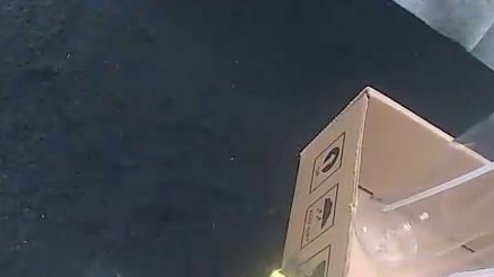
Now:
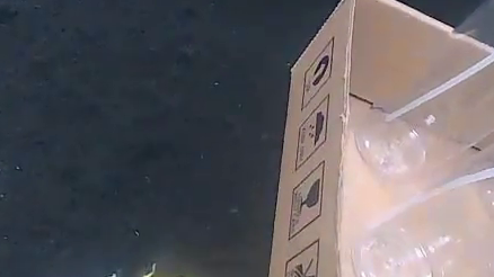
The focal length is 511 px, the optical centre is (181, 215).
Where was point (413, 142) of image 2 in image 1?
[406, 234]
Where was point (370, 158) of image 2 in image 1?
[366, 243]
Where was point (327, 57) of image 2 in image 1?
[338, 149]
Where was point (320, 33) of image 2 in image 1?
[331, 125]
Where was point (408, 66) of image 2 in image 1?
[408, 165]
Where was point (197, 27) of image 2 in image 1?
[219, 105]
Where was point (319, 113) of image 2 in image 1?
[328, 199]
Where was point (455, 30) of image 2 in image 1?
[454, 140]
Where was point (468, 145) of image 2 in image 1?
[459, 244]
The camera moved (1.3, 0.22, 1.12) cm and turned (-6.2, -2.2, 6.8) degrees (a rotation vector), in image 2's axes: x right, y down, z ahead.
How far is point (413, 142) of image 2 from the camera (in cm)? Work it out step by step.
In image 1: (406, 234)
Lens distortion: small
Without the rotation = (406, 234) rotated by (6.2, 2.2, -6.8) degrees = (428, 150)
Parallax in x = 428 − 413 = 15 px
Pixels from centre = 428 − 181 = 247 px
Depth = (focal length × move right − pixels from centre × move ahead) / parallax = (511 × 1.3 − 247 × 1.12) / 15 = (664.3 − 276.64) / 15 = 387.66 / 15 = 25.8 cm
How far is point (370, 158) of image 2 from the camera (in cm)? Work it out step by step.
In image 1: (366, 243)
Lens distortion: small
Without the rotation = (366, 243) rotated by (6.2, 2.2, -6.8) degrees = (388, 164)
Parallax in x = 388 − 370 = 18 px
Pixels from centre = 388 − 181 = 207 px
Depth = (focal length × move right − pixels from centre × move ahead) / parallax = (511 × 1.3 − 207 × 1.12) / 18 = (664.3 − 231.84) / 18 = 432.46 / 18 = 24.0 cm
